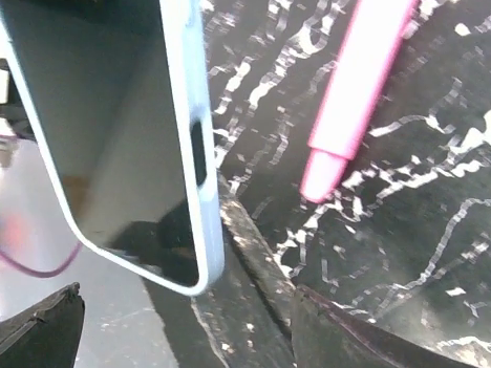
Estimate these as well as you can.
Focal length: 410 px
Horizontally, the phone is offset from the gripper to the left.
